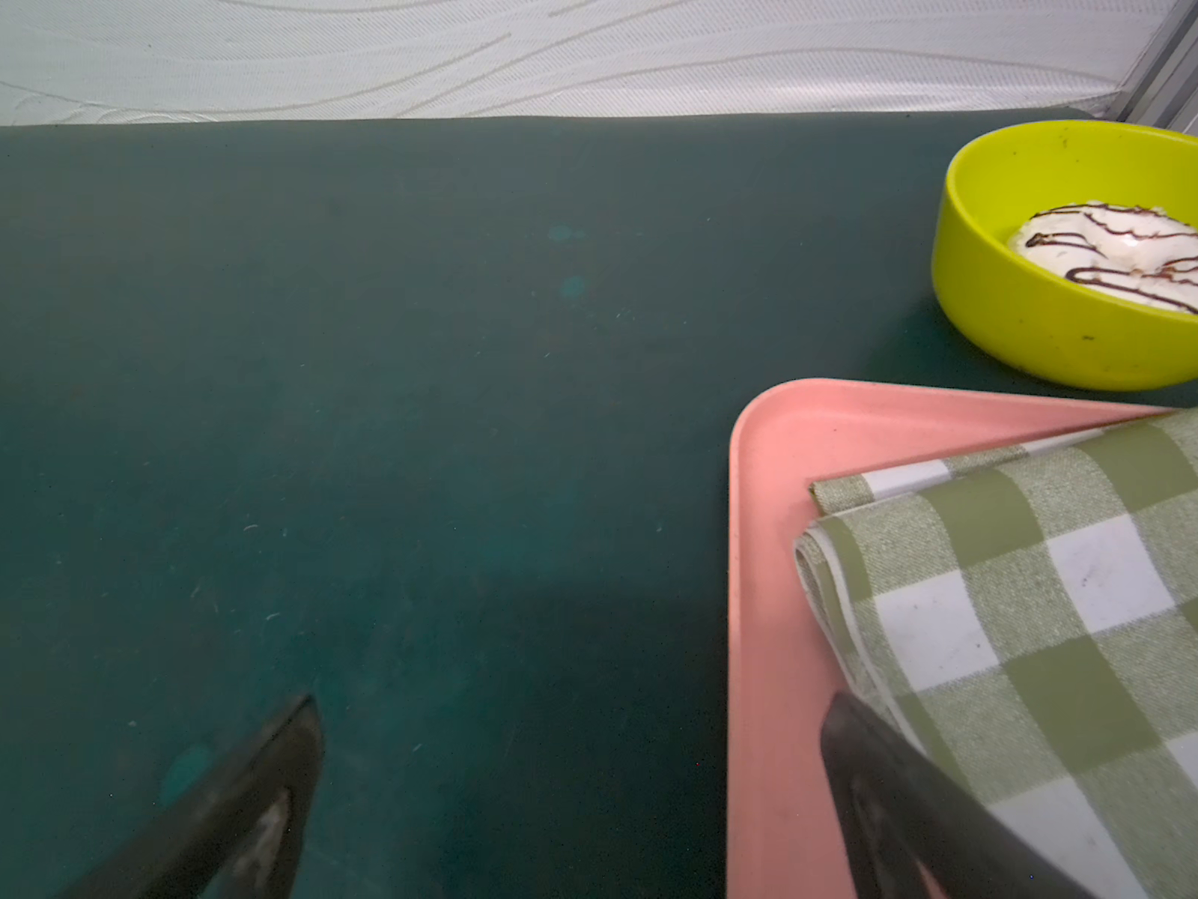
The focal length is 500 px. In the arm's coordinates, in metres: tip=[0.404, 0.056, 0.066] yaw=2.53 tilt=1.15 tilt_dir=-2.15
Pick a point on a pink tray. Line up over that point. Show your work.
Pink tray: pixel (764, 545)
Where the gripper would land: (577, 774)
Error right in the image ≈ 0.061 m
Error up in the image ≈ 0.059 m
Image right, in the arm's axes = (cos(yaw), sin(yaw)) = (cos(2.53), sin(2.53)) = (-0.819, 0.574)
Image up, in the arm's axes = (-sin(yaw), cos(yaw)) = (-0.574, -0.819)
Move = error right × image right + error up × image up = 0.061 × (-0.819, 0.574) + 0.059 × (-0.574, -0.819) = (-0.084, -0.013) m
New position = tip + move = (0.404, 0.056) + (-0.084, -0.013) = (0.320, 0.043) m
Length of the move = √((-0.084)² + (-0.013)²) = 0.085 m
Lined up before moving (within 0.02 m)? 0.085 ≥ 0.02, so no
